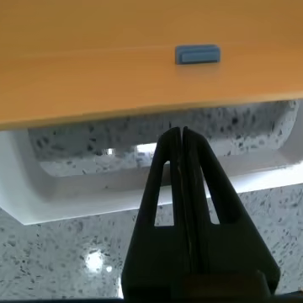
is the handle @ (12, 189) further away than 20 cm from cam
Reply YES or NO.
NO
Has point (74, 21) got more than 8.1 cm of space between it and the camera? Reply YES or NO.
YES
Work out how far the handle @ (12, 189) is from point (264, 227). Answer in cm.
About 16.5 cm
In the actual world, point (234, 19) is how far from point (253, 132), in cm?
About 6.4 cm
